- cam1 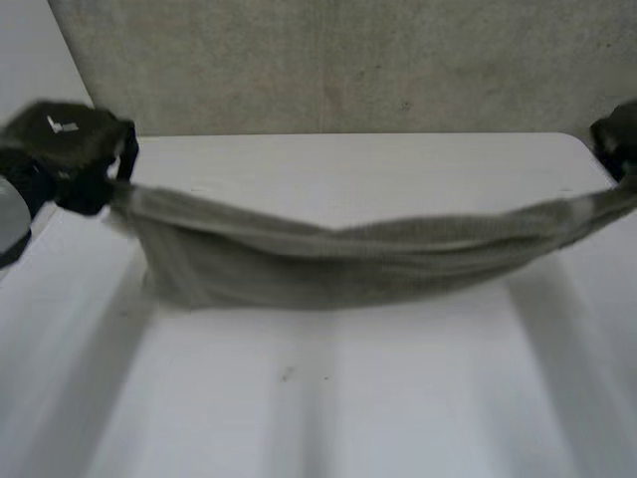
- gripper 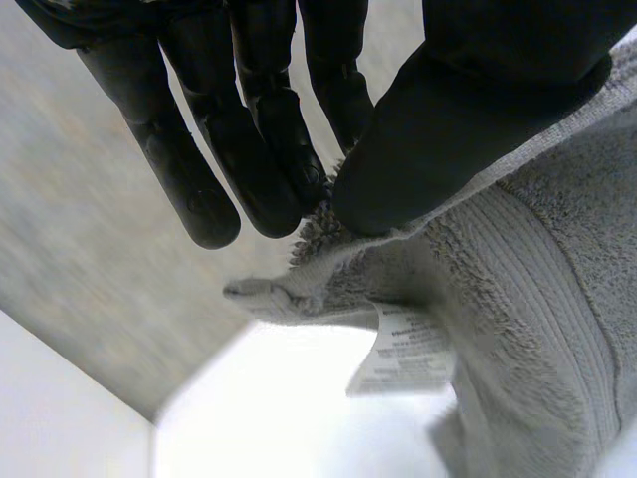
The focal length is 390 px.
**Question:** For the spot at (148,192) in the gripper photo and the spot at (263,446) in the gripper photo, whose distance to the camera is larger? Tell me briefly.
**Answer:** The spot at (148,192) in the gripper photo, it's more distant.

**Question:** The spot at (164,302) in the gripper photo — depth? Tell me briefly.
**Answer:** Estimated at 685 mm.

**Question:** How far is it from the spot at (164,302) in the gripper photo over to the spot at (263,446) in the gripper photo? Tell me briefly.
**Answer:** It comes to 320 mm.

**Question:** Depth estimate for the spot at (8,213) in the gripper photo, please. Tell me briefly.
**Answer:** Estimated at 579 mm.

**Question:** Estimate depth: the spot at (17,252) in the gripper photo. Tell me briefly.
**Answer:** Around 592 mm.

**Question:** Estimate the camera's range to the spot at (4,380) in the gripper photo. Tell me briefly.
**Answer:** Around 503 mm.

